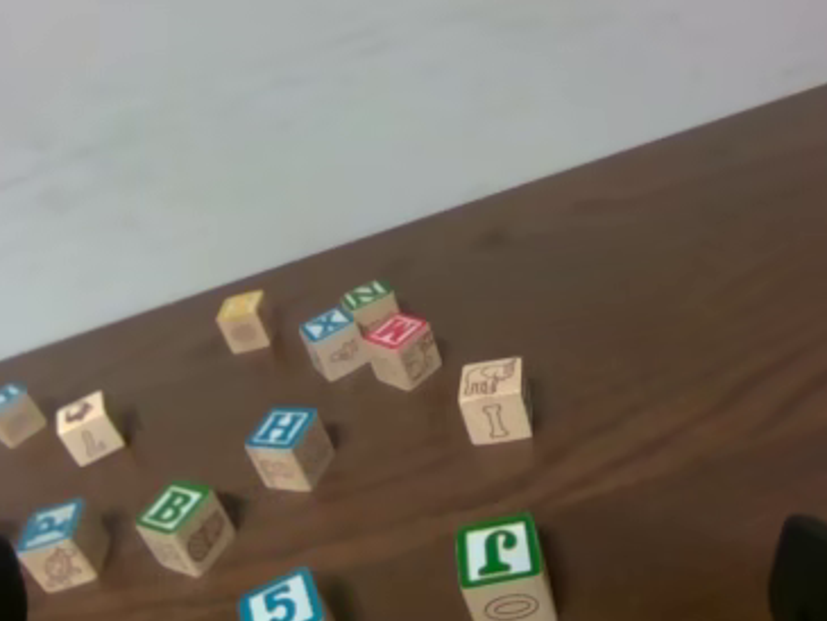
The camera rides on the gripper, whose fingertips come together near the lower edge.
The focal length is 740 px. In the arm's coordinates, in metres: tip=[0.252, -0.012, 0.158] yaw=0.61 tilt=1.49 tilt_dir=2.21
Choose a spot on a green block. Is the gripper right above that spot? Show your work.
Green block: pixel (497, 545)
Going straight down, the gripper lands: below the picture
Error right in the picture: about 0.000 m
Error up in the picture: about 0.133 m
Picture right, in the arm's axes = (cos(yaw), sin(yaw)) = (cos(0.61), sin(0.61)) = (0.820, 0.573)
Picture up, in the arm's axes = (-sin(yaw), cos(yaw)) = (-0.573, 0.820)
Move = error right * picture right + error up * picture up = 0.000 * (0.820, 0.573) + 0.133 * (-0.573, 0.820) = (-0.076, 0.109) m
New position = tip + move = (0.252, -0.012) + (-0.076, 0.109) = (0.176, 0.097) m
Length of the move = sqrt((-0.076)^2 + 0.109^2) = 0.133 m
Lined up (within 0.02 m)? 0.133 >= 0.02, so no
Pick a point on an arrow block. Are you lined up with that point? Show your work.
Arrow block: pixel (89, 436)
Going straight down, the gripper lands: below the picture
Error right in the picture: about -0.236 m
Error up in the picture: about 0.292 m
Picture right, in the arm's axes = (cos(yaw), sin(yaw)) = (cos(0.61), sin(0.61)) = (0.820, 0.573)
Picture up, in the arm's axes = (-sin(yaw), cos(yaw)) = (-0.573, 0.820)
Move = error right * picture right + error up * picture up = -0.236 * (0.820, 0.573) + 0.292 * (-0.573, 0.820) = (-0.361, 0.104) m
New position = tip + move = (0.252, -0.012) + (-0.361, 0.104) = (-0.109, 0.092) m
Length of the move = sqrt((-0.361)^2 + 0.104^2) = 0.376 m
Lined up (within 0.02 m)? 0.376 >= 0.02, so no
